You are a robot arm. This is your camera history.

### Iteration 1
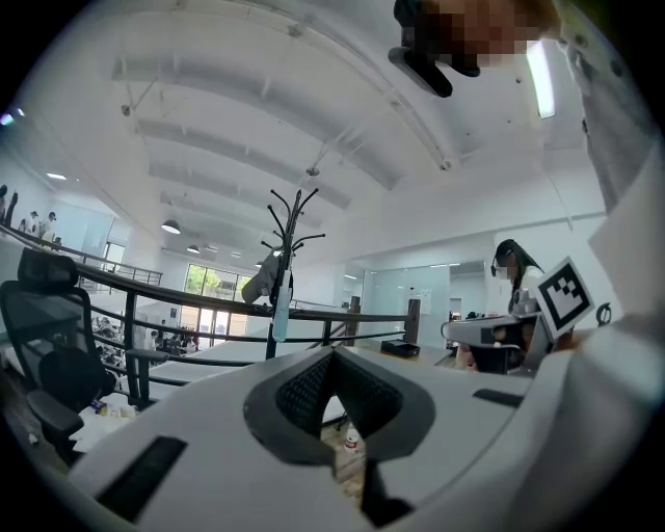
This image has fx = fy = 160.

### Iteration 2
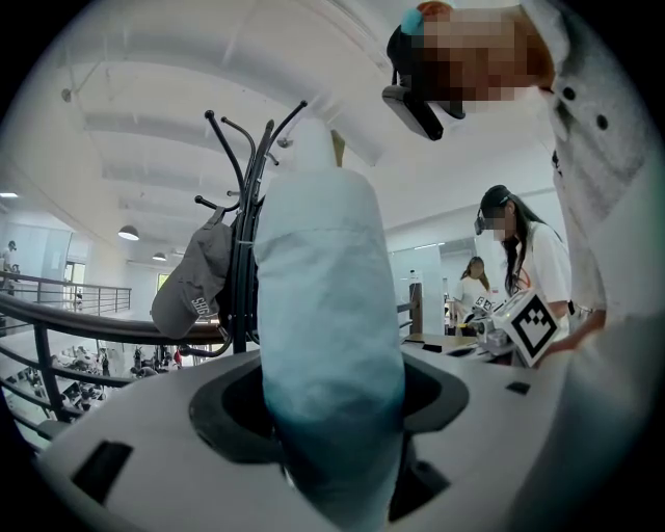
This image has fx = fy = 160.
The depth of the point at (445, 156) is 1.75 m.
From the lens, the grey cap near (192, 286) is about 0.23 m away.
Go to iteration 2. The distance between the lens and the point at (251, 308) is 0.34 m.
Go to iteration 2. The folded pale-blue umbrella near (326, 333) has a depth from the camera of 0.06 m.
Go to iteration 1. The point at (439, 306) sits 3.48 m from the camera.
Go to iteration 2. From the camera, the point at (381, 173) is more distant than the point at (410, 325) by 0.63 m.
